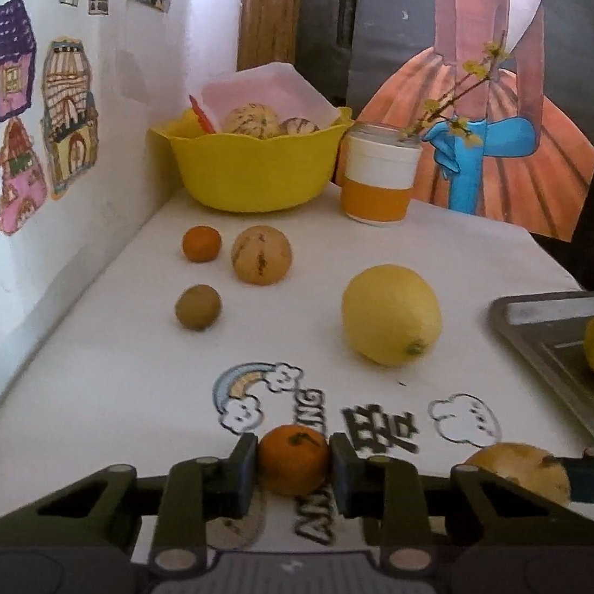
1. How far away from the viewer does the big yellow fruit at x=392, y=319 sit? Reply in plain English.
Estimated at 199mm.
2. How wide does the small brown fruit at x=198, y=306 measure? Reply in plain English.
It's about 29mm across.
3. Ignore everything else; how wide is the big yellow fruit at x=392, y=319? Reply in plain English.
54mm, roughly.
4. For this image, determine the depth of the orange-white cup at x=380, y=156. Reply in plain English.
364mm, roughly.
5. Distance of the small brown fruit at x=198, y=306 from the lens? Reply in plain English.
Looks like 231mm.
